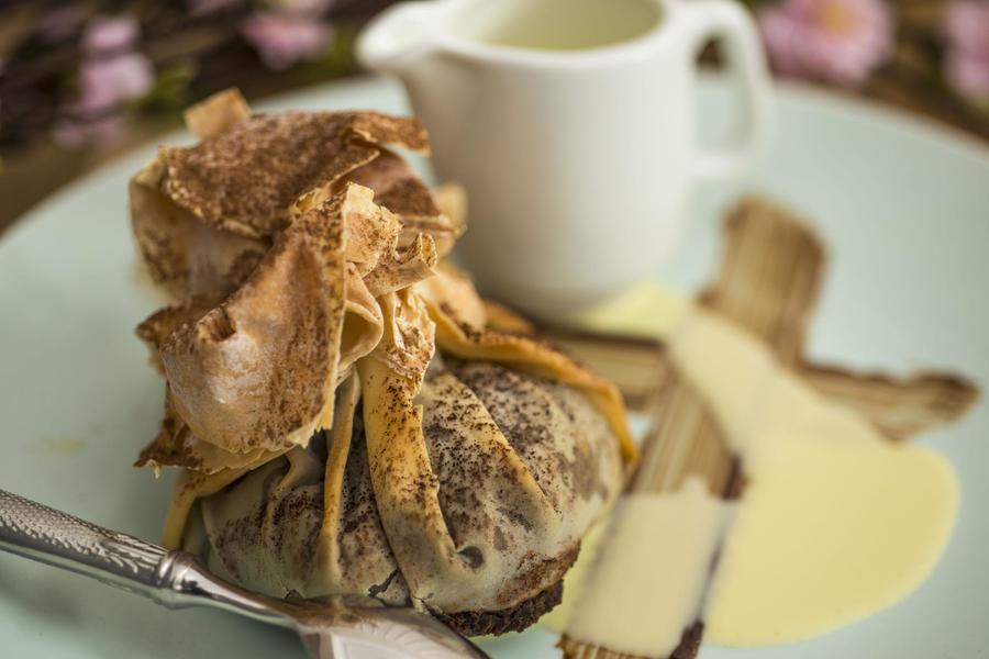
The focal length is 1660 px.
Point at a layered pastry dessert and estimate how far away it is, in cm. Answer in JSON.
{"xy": [358, 378], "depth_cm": 29.1}
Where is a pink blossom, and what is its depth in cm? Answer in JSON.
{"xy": [286, 37], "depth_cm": 45.9}
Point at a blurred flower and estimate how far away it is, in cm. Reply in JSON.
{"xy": [104, 81], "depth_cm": 42.1}
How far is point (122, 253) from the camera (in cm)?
37.9
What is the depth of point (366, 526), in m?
0.281
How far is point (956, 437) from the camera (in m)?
0.338
